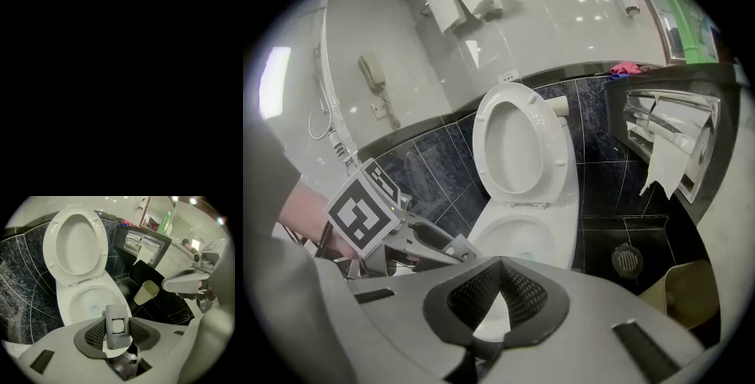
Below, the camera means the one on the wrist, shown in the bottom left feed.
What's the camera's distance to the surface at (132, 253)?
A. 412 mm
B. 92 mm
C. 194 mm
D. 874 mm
A
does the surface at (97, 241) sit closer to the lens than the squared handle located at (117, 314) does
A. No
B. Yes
A
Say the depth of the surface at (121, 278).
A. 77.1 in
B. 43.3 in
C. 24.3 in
B
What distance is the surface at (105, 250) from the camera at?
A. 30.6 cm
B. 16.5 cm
A
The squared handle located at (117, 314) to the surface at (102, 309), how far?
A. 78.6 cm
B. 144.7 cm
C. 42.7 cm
C
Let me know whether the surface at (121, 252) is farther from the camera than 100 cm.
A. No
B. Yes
A
